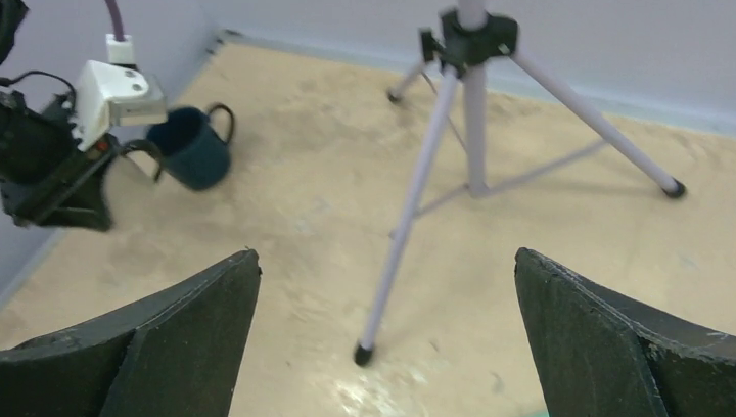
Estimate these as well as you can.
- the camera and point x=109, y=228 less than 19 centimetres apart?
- No.
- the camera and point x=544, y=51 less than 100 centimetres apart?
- Yes.
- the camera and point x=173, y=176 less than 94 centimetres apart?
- Yes.
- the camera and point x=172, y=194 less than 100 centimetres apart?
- Yes.
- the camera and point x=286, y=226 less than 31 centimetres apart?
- No.
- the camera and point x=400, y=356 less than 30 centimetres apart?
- No.
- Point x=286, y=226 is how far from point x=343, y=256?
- About 9.2 centimetres.
